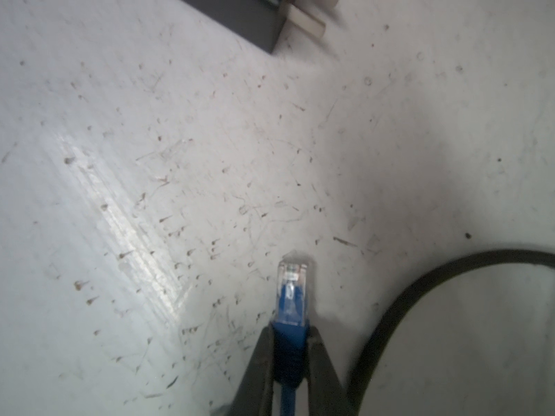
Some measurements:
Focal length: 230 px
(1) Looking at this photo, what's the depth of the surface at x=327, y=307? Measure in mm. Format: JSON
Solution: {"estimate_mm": 102}
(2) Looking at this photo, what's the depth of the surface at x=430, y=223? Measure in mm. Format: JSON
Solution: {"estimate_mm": 107}
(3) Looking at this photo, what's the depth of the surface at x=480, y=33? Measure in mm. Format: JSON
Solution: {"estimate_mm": 107}
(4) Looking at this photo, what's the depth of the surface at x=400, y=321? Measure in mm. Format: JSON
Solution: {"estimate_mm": 103}
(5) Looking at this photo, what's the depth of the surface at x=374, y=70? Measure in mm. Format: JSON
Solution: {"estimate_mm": 101}
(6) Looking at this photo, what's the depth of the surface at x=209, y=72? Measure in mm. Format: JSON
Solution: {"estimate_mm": 92}
